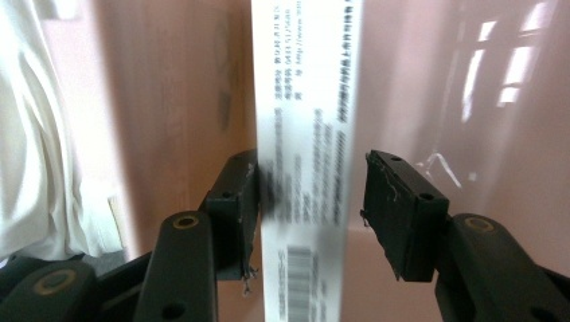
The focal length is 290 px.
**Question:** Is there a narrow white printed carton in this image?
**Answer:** Yes.

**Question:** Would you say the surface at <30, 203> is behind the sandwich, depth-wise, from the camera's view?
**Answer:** I can't find the sandwich in this picture.

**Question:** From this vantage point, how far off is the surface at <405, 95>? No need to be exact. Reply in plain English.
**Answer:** I'd estimate 166 millimetres.

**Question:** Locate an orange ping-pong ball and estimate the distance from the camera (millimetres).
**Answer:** I can't find the orange ping-pong ball in this picture.

